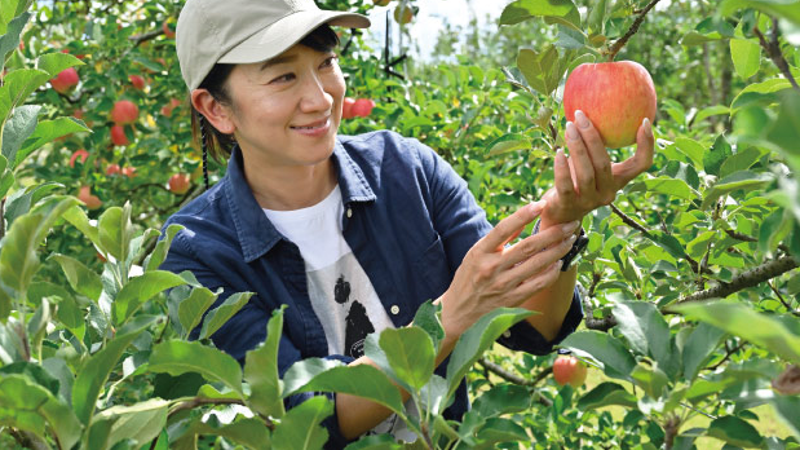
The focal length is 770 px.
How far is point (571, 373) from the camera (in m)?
2.297
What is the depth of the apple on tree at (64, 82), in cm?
288.1
